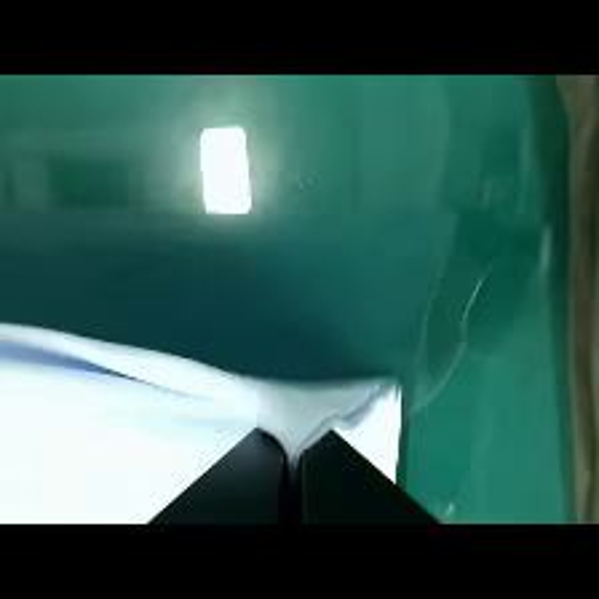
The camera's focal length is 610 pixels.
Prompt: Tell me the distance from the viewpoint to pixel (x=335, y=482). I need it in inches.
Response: about 4.8 in

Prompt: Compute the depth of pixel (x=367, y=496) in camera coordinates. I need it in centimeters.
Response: about 11.5 cm

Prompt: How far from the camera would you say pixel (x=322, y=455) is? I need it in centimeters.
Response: about 13.6 cm

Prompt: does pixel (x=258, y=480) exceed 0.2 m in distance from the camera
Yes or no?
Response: no

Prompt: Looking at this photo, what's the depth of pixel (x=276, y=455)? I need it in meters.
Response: about 0.134 m

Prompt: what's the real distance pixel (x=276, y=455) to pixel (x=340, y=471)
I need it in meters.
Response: about 0.016 m

